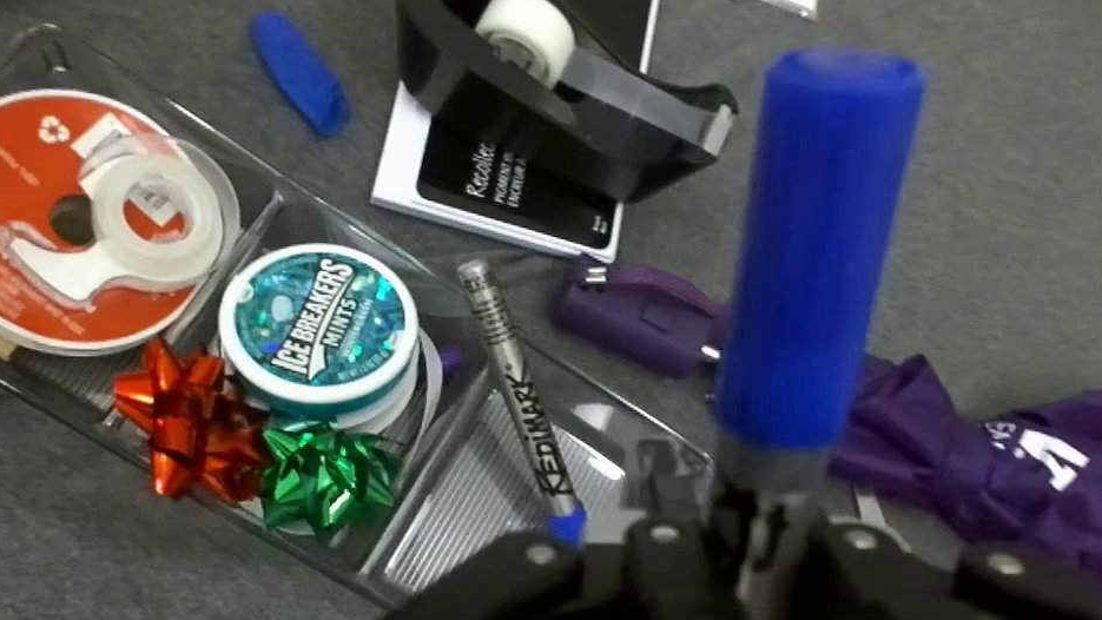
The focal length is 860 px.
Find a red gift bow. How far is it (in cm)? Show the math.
Pixel: (199, 423)
Endpoints: (156, 338), (232, 501)
Span in the image = √((232 - 156)² + (501 - 338)²) = 180 px
True span ≈ 6.6 cm
Depth = focal length · true span / span in the image = 860 · 6.6 / 180 = 31.5 cm
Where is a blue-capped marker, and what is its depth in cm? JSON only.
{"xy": [843, 96], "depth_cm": 10.3}
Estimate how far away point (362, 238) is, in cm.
40.5
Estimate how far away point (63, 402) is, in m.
0.362
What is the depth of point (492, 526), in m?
0.412
